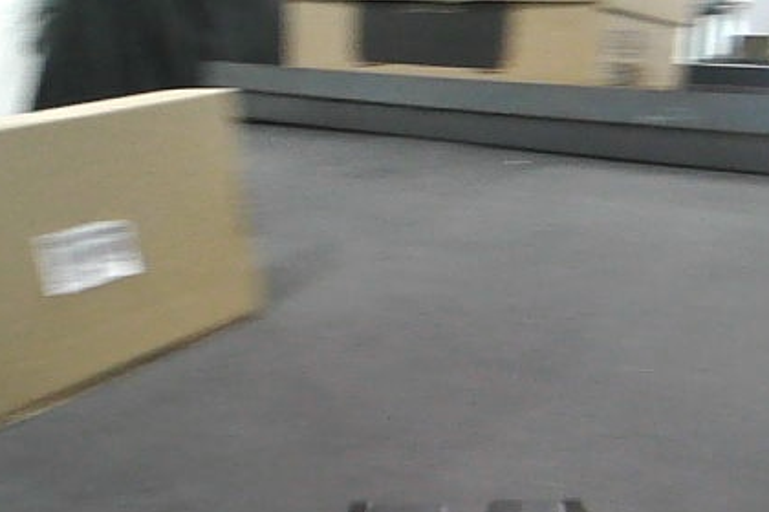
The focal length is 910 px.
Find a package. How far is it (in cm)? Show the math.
Location: (63, 286)
Edge pixels: (32, 114), (76, 388)
Span in pixels = sqrt((76 - 32)**2 + (388 - 114)**2) = 278 px
Real span ~ 15.2 cm
Distance = focal length * real span / span in pixels = 910 * 15.2 / 278 = 49.8 cm
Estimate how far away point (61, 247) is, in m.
0.480
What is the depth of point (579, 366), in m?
0.539
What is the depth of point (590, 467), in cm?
43.5
